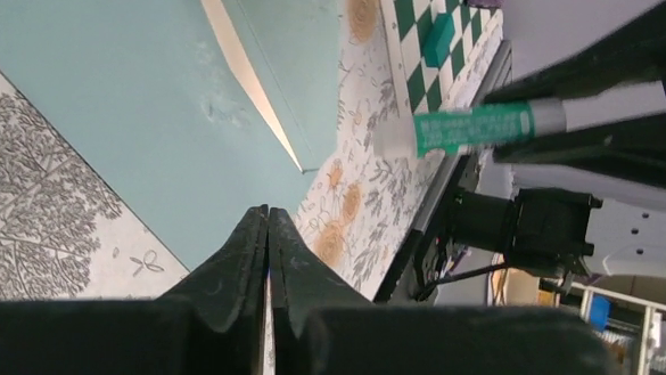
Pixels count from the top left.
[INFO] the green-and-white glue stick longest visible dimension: 76 mm
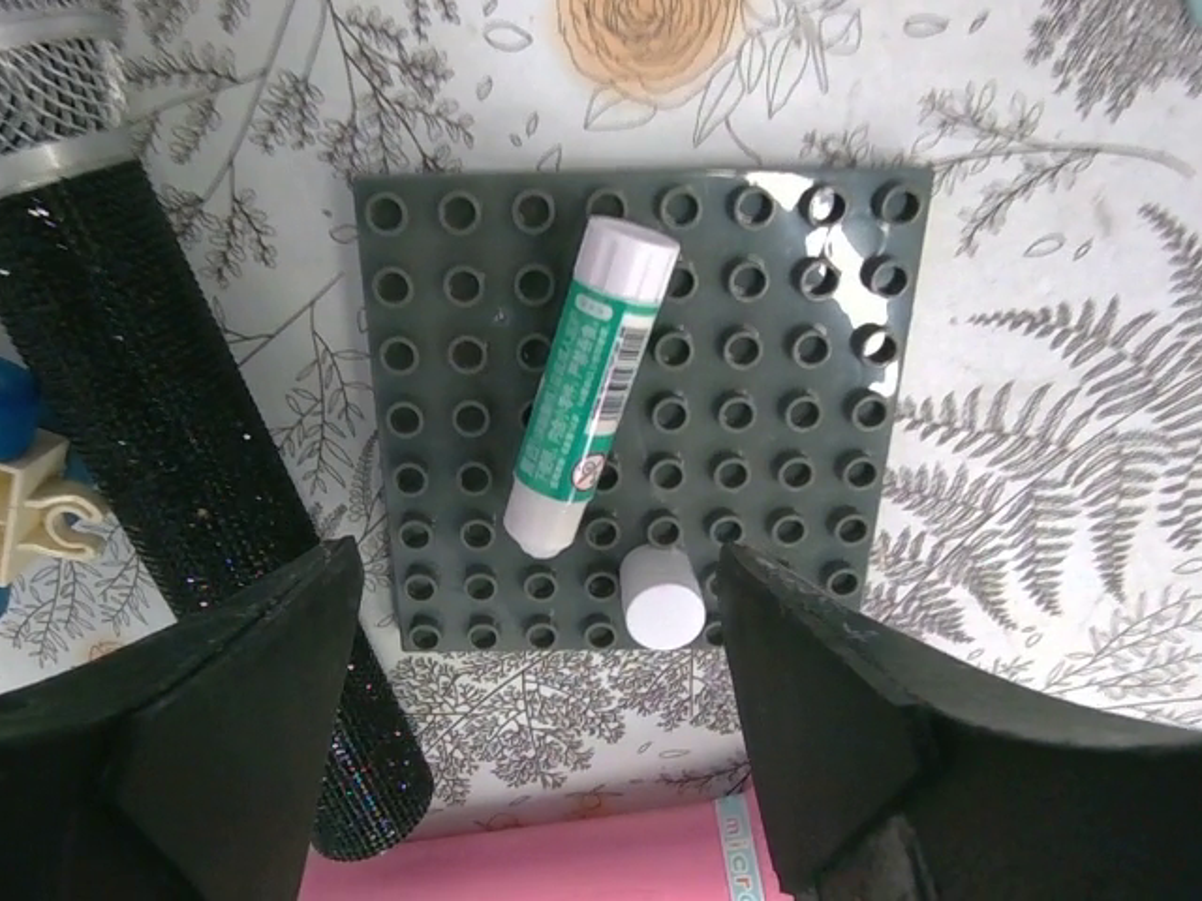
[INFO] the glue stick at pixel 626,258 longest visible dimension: 77 mm
